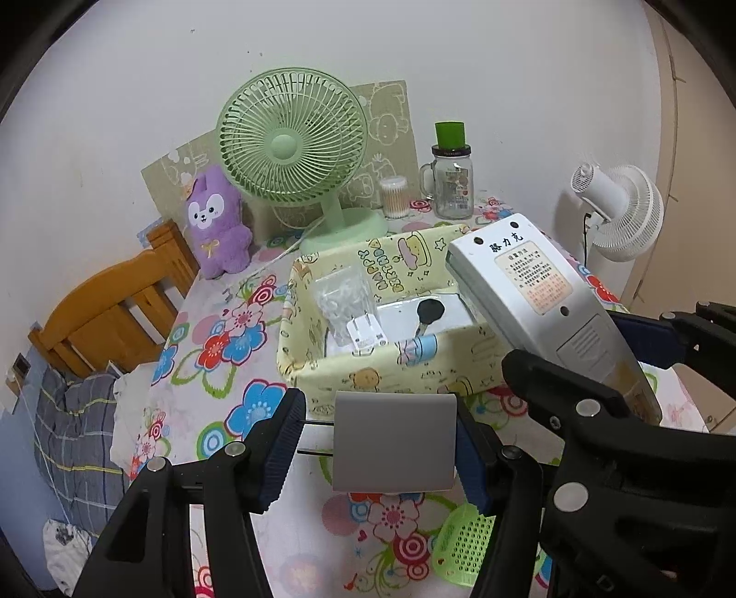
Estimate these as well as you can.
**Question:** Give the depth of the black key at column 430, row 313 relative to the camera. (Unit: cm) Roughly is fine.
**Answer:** Roughly 32 centimetres from the viewpoint.

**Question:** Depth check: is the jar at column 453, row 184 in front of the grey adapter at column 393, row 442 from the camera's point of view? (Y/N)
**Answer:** N

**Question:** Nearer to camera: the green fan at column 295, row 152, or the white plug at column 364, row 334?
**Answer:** The white plug, by the look of it.

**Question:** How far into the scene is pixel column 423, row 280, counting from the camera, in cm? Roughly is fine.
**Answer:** Maybe 33 centimetres.

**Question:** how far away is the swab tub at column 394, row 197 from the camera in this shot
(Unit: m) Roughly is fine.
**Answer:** Roughly 0.52 metres.

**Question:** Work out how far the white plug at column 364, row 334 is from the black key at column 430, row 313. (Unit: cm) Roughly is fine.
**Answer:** Roughly 11 centimetres in a straight line.

